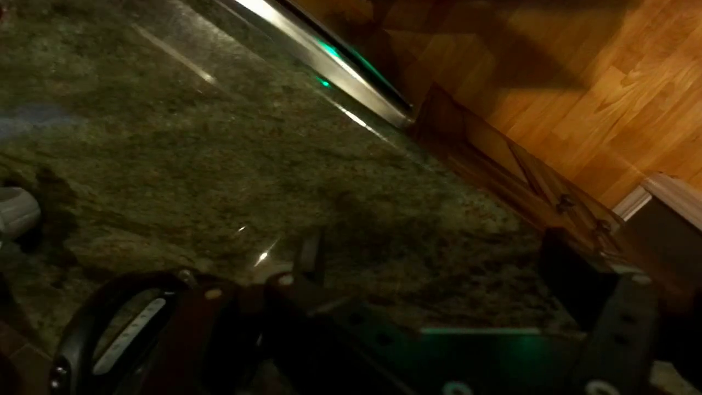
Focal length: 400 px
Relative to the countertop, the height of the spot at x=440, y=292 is 0 mm.
